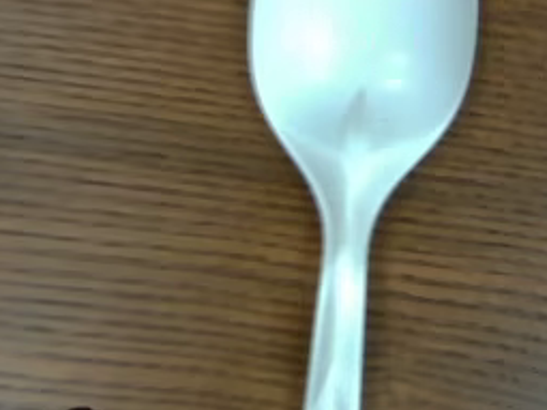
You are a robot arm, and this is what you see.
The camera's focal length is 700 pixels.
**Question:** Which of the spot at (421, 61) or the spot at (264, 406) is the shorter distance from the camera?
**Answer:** the spot at (421, 61)

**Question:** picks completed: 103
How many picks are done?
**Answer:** 103 picks have been completed.

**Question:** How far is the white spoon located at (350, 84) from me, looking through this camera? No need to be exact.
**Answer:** around 5 inches

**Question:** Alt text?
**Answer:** A white plastic spoon lies on a brown wood-grain surface.

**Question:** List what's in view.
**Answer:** A white spoon and a brown wood-grain surface are in view, with a tiny dark spot at the bottom edge.

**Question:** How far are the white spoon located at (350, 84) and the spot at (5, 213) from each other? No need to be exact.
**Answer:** around 3 inches

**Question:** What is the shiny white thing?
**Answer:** A plastic spoon

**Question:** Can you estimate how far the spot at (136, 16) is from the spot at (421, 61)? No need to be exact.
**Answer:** around 2 inches

